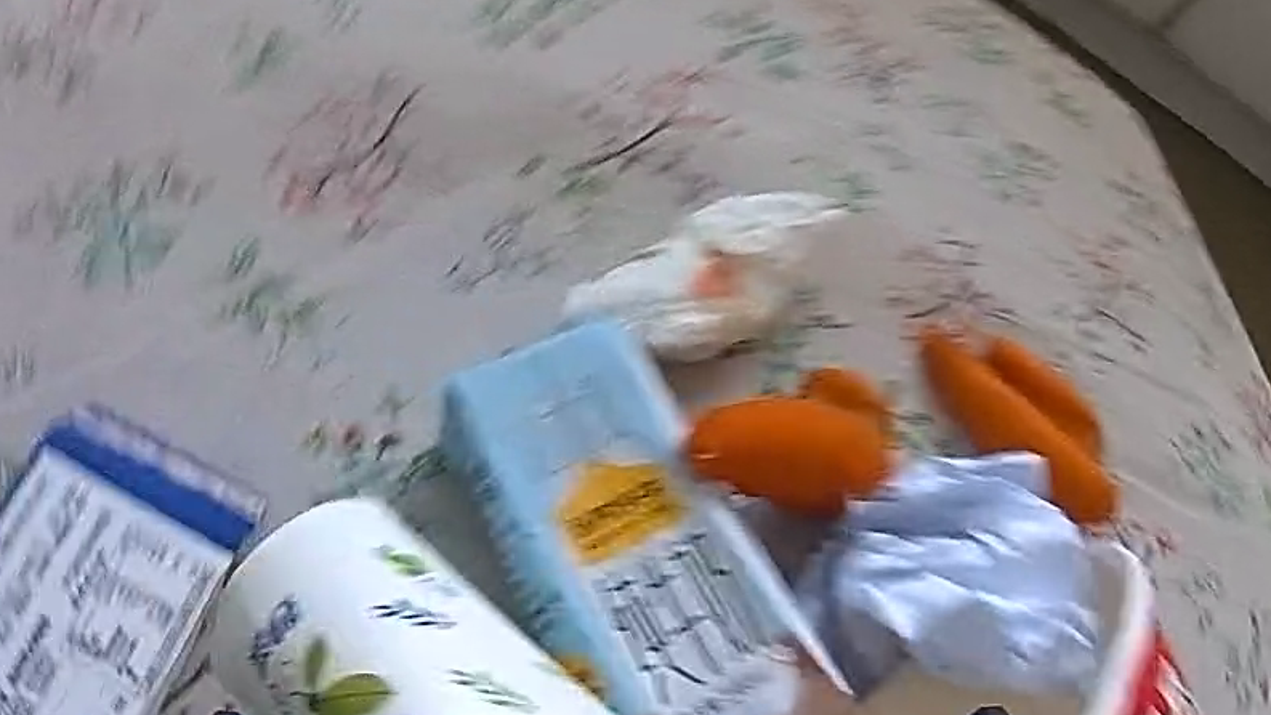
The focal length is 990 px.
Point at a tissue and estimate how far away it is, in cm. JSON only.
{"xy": [715, 273], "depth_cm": 27.2}
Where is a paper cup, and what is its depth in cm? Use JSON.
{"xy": [443, 706], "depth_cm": 15.4}
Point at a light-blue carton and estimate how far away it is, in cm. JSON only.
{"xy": [635, 545], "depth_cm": 22.7}
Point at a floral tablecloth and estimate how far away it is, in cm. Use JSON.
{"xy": [363, 96], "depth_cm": 28.6}
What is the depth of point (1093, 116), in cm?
41.5
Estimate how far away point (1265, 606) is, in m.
0.333
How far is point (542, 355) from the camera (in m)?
0.239
